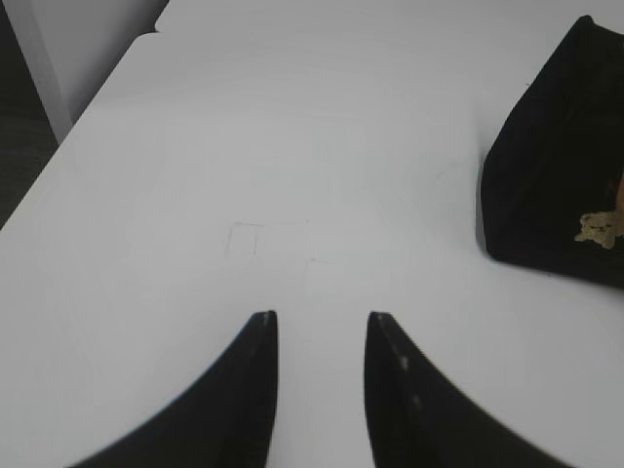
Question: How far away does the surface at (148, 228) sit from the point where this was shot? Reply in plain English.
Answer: Close to 41.4 cm.

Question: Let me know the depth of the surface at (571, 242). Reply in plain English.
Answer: The camera is 36.8 cm from the surface at (571, 242).

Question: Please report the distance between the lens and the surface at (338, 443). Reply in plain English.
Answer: Looks like 29.6 cm.

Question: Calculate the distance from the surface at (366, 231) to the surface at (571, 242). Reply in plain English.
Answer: I'd say 16.0 cm.

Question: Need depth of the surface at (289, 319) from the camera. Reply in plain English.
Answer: The camera is 35.6 cm from the surface at (289, 319).

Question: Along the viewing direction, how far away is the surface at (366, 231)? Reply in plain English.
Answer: Somewhere near 42.0 cm.

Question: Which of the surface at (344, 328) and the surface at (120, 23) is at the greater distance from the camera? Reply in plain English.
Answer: The surface at (120, 23), I'd say.

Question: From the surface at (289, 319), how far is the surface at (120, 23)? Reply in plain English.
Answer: 48.5 cm

